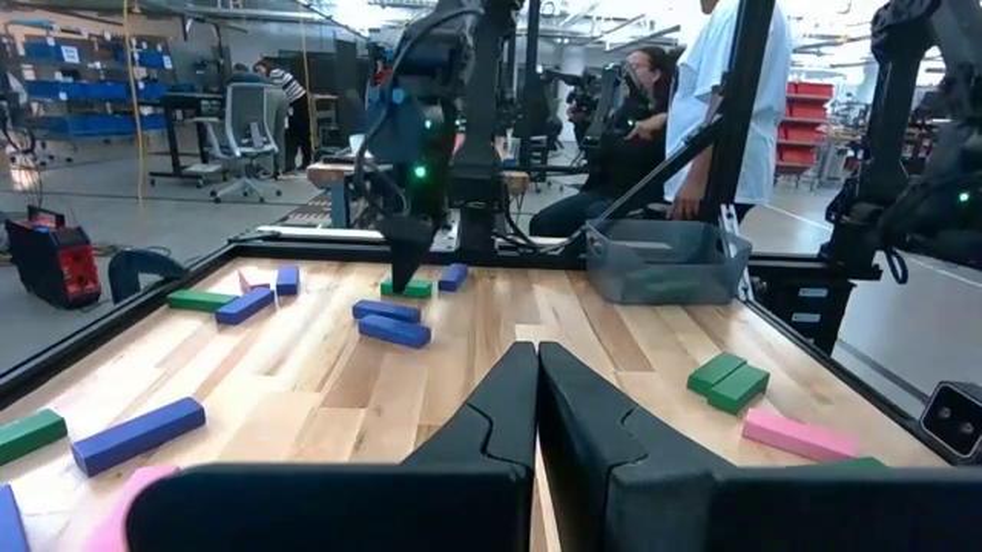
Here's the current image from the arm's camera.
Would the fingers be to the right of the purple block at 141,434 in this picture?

yep

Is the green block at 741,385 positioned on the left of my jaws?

nope

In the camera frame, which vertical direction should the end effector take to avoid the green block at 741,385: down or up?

up

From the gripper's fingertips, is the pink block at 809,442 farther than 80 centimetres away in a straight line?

nope

